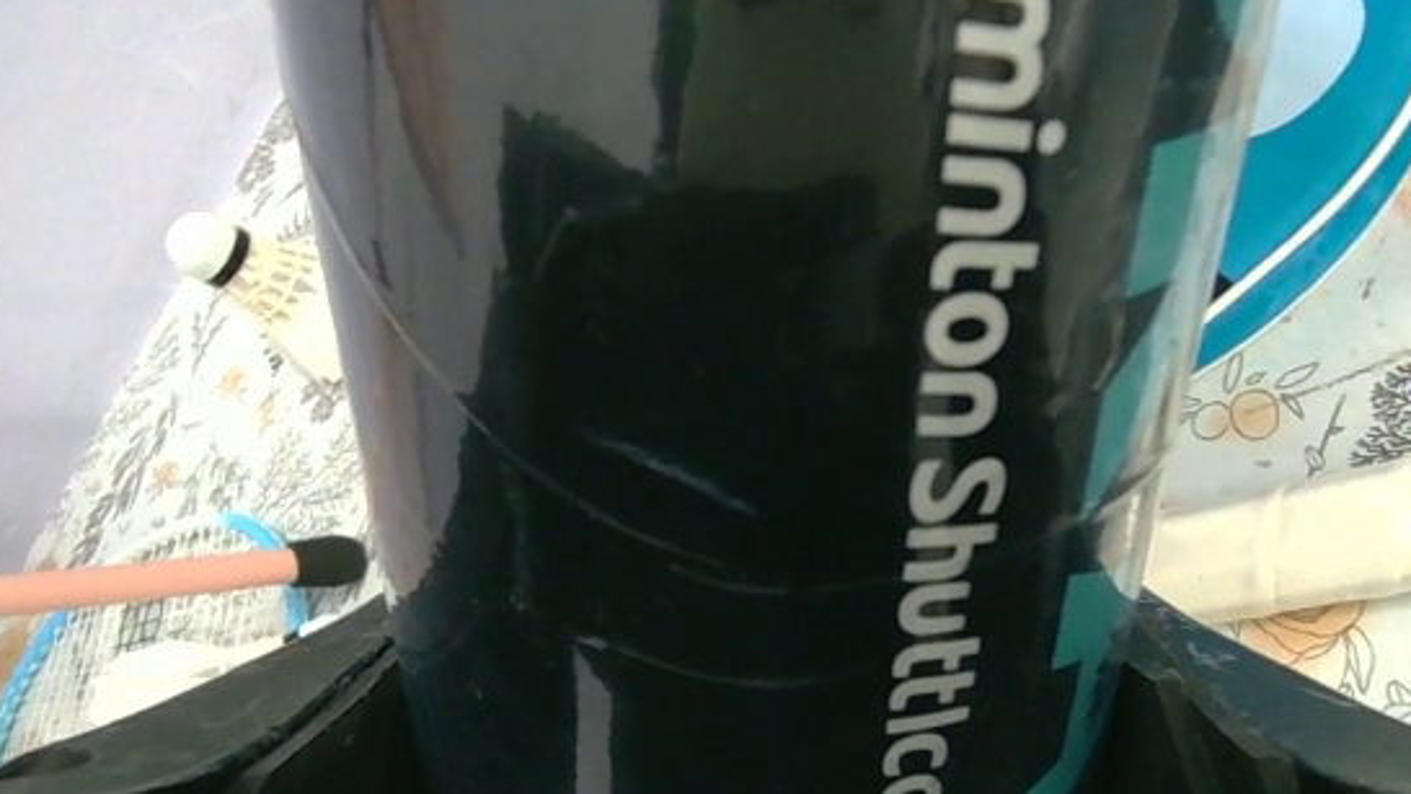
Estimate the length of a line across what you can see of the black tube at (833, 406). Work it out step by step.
Actual size ~ 5.7 cm
Opposite edges: (355, 406), (1171, 406)
Size in the image = 1171 - 355 = 816 px
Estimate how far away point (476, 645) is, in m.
0.079
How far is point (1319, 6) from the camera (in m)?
0.271
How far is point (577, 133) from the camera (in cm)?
5.8
